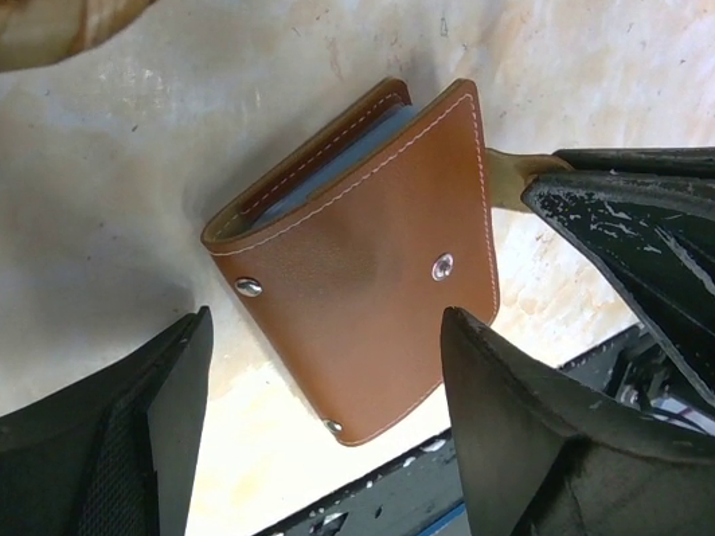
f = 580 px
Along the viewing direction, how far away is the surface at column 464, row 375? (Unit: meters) 0.121
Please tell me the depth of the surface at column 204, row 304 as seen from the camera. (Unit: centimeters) 15.0
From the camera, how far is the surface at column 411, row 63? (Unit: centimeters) 16.0
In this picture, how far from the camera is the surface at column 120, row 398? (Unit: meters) 0.086
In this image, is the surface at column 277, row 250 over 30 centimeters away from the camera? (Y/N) N
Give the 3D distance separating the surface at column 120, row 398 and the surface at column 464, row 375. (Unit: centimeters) 6.8
